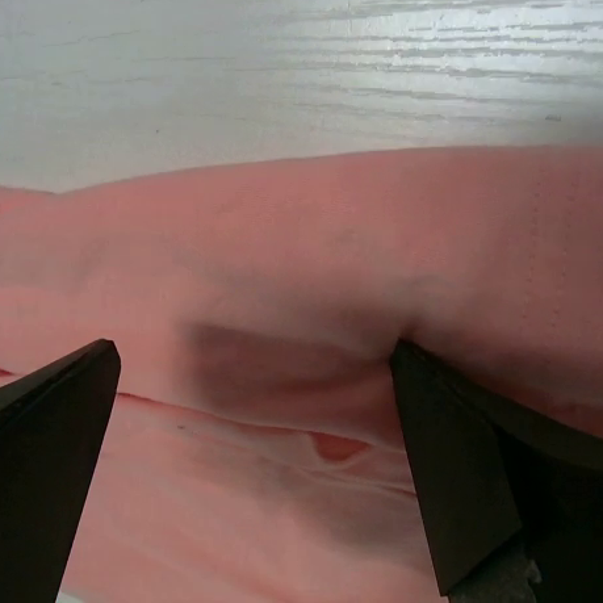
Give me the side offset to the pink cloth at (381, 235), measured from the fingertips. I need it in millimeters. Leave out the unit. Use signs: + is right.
+32

